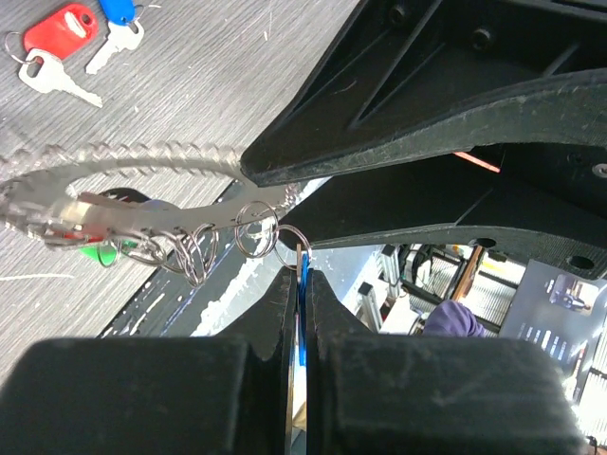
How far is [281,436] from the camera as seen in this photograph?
74 mm

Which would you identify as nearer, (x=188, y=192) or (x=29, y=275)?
(x=29, y=275)

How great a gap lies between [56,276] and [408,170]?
11.01 inches

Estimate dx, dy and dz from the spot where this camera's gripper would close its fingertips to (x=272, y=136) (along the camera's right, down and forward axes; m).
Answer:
(-0.008, -0.047, -0.029)

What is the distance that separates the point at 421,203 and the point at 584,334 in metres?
4.123

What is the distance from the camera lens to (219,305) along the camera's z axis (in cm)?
46.3

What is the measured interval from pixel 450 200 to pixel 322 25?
37.9cm

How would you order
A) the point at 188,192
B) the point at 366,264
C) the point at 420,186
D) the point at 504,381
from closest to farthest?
the point at 504,381 → the point at 420,186 → the point at 188,192 → the point at 366,264

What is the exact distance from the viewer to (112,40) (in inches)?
10.18

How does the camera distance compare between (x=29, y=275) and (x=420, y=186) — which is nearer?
(x=420, y=186)

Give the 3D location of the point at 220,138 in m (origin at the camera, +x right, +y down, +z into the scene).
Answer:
(-0.084, -0.091, 0.373)

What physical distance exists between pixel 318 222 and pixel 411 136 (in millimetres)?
57

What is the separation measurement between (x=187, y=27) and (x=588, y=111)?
30.3 centimetres

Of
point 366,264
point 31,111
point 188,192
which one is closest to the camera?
point 31,111

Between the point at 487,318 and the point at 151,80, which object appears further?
the point at 487,318

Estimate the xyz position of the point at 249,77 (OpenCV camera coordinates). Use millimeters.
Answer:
(-55, -154, 376)

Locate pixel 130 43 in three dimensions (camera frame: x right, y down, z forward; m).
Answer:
(-0.127, -0.137, 0.270)

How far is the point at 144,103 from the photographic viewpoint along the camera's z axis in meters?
0.296

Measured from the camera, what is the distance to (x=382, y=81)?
0.361 ft

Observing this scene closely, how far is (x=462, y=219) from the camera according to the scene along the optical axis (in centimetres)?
13.6

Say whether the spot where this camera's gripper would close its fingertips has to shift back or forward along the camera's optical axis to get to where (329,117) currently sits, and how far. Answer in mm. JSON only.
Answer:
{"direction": "back", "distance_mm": 33}

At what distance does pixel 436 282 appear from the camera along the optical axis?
3.971 m

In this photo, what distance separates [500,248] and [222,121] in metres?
0.296

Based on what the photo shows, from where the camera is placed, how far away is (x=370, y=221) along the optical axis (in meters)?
0.143

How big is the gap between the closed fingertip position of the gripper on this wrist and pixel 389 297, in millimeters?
960

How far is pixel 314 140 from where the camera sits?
0.113 meters

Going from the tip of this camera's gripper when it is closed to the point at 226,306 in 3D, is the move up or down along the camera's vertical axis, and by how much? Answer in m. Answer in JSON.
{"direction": "down", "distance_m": 0.082}
